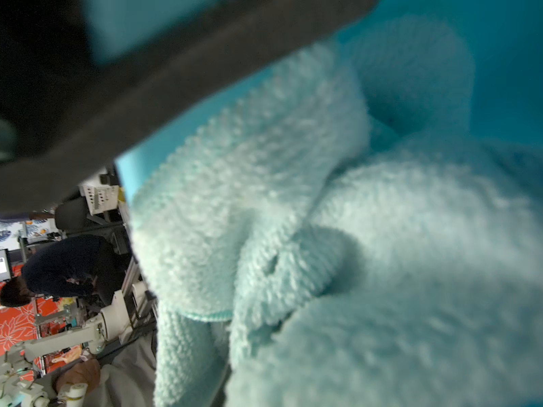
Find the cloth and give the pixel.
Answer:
(329, 229)

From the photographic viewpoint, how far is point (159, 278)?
0.061 m

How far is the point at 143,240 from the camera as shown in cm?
5.7

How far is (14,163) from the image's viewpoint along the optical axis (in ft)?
0.139

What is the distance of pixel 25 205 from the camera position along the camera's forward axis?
50mm

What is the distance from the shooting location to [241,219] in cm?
5.7

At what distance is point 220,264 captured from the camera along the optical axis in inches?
2.47
